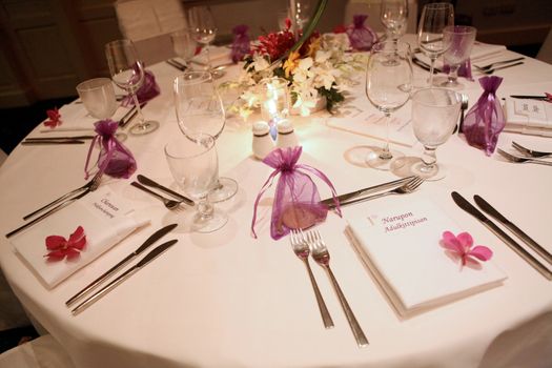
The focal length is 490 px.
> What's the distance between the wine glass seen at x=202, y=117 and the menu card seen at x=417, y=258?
40.4cm
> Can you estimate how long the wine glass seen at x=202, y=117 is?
20.9cm
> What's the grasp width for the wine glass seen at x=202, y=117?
7.4cm
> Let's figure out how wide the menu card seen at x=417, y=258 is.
11.6cm
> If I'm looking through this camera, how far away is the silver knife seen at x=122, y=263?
60.5cm
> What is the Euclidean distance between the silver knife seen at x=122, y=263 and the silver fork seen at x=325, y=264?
24.8cm
